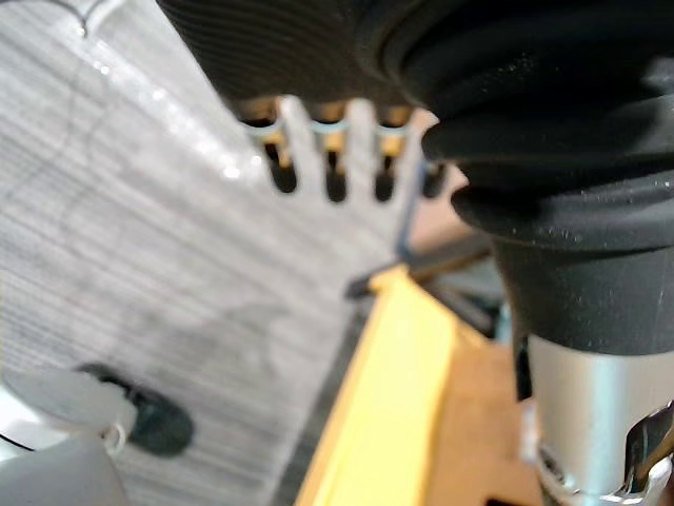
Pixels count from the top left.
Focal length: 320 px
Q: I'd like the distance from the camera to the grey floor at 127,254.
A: 52.2cm
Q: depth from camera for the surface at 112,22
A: 60.2cm
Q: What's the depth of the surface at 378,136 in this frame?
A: 14.5cm
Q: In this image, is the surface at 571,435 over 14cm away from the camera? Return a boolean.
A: False
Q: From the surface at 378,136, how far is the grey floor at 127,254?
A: 53.2cm
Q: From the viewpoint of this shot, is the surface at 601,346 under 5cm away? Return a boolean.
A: False
